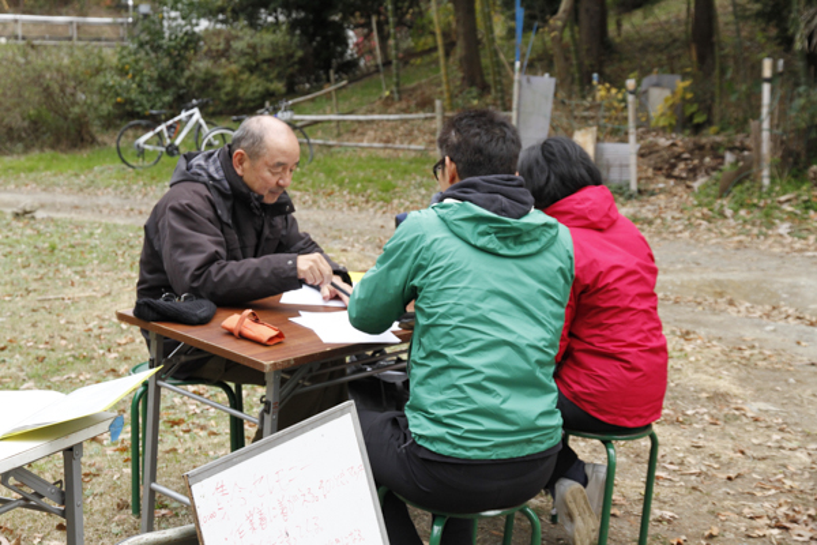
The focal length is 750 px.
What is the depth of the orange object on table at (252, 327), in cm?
227.0
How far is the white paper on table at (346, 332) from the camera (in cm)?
241.6
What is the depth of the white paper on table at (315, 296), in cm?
277.9
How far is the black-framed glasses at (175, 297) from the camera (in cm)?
258.8
